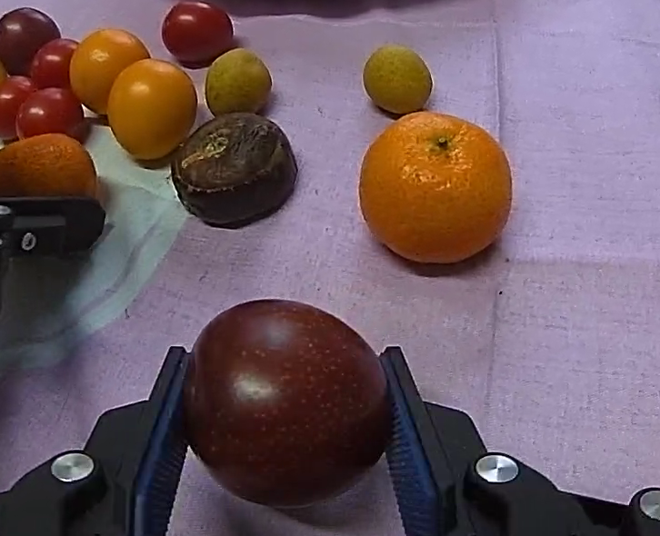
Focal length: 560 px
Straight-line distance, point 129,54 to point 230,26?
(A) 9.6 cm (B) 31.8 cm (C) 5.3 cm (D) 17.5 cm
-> C
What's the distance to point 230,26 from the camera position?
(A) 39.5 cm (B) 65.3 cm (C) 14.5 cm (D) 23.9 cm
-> D
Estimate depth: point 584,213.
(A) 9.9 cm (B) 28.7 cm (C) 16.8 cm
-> C
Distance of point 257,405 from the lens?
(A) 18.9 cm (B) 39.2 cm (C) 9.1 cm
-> C
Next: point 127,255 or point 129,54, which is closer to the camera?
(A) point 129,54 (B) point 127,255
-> B
